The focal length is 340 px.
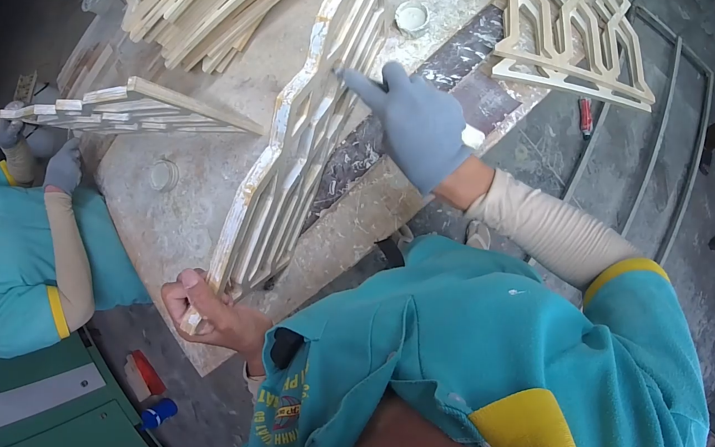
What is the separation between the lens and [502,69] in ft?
1.551

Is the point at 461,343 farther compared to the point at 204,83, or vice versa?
the point at 204,83

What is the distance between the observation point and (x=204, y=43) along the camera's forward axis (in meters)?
0.503

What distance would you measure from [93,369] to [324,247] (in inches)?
73.51

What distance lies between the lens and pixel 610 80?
0.433m

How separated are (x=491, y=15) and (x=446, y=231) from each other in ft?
3.133

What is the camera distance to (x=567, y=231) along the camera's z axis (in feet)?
0.953

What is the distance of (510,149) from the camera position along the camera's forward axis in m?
1.301

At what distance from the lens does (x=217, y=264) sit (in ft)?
0.920

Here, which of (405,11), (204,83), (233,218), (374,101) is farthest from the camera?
(204,83)

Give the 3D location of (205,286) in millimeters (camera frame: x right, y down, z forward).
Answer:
(-129, 56, 268)

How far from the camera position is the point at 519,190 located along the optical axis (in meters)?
0.307

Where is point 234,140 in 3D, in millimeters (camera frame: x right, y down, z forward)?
(-236, -157, 610)

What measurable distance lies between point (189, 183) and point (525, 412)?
2.205ft

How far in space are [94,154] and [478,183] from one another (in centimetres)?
87.0

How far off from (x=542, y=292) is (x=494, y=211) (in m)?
0.104

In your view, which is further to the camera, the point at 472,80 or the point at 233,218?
the point at 472,80

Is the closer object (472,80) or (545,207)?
(545,207)

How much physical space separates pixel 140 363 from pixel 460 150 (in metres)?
2.085

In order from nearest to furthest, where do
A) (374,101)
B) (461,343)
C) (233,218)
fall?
(461,343) < (233,218) < (374,101)

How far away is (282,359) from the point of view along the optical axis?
0.280 meters

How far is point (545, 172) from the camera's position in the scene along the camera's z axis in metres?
1.260

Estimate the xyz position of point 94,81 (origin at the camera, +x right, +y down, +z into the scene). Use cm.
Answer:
(-72.6, -37.6, 67.1)
